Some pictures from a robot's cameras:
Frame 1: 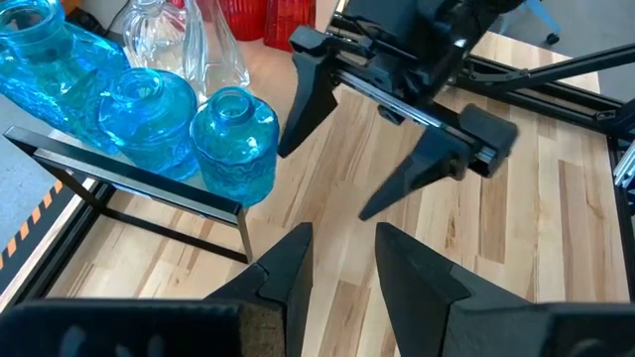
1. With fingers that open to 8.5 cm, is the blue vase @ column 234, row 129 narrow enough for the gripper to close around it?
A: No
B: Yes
B: Yes
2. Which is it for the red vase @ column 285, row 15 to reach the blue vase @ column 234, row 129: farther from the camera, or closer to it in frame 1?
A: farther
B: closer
B: closer
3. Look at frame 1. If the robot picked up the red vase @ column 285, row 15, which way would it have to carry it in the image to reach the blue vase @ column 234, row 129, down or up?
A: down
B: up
A: down
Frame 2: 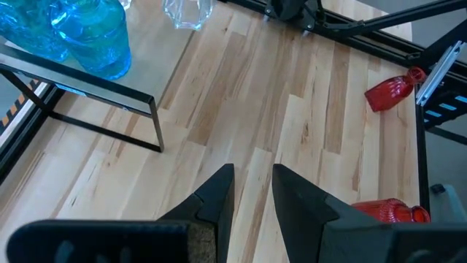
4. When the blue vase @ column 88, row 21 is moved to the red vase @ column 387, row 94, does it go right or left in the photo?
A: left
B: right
B: right
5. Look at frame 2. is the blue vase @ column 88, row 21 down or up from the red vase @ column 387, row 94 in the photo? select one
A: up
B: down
A: up
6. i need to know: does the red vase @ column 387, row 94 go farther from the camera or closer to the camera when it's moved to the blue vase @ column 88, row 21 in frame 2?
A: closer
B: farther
A: closer
